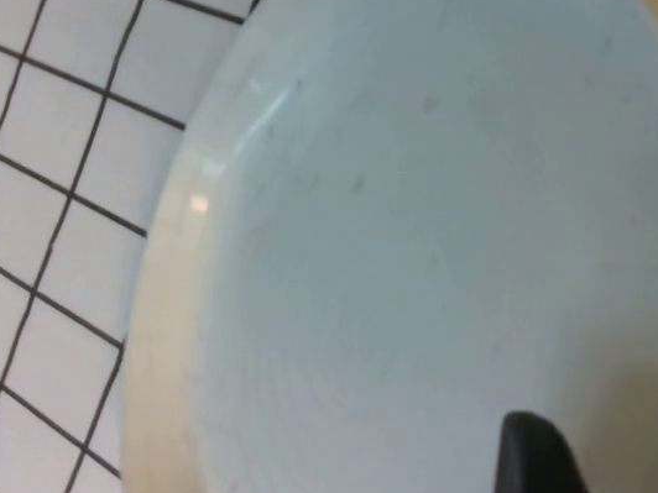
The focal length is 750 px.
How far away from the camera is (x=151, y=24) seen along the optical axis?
265mm

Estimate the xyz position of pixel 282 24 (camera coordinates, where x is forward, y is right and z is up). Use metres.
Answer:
(0.236, -0.015, 0.070)

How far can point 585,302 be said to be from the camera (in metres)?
0.186

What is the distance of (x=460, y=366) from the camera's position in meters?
0.201

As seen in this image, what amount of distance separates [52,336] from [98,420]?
37 mm

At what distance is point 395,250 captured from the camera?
0.214 metres

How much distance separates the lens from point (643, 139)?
0.599 ft

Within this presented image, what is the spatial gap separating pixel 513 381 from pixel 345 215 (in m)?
0.068

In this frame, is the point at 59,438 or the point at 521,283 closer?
the point at 521,283

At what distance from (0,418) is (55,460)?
3.2 cm

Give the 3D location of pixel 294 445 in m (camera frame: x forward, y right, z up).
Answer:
(0.228, -0.010, -0.061)

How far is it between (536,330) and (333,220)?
0.068 metres

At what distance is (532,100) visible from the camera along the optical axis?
0.644 feet

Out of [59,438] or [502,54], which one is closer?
[502,54]

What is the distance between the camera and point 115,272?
10.56 inches

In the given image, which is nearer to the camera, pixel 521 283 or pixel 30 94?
pixel 521 283

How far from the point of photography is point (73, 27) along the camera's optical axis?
281 mm

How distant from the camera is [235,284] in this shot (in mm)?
244

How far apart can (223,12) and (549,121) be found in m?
0.117

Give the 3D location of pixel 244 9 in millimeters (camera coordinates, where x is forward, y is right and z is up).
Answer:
(246, -28, 78)

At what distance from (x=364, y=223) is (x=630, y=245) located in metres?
0.073
